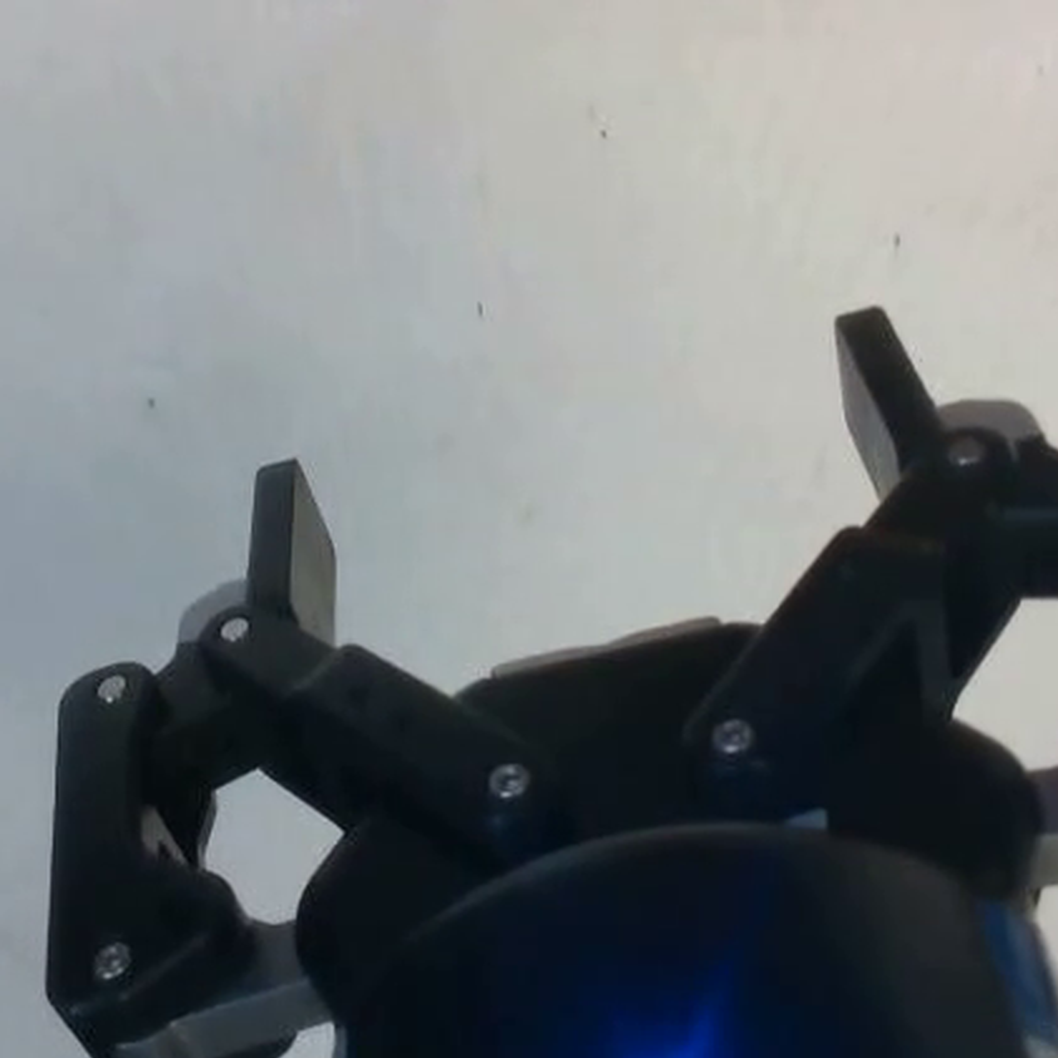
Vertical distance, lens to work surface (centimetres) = 43.1
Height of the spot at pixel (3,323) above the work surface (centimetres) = 0.0
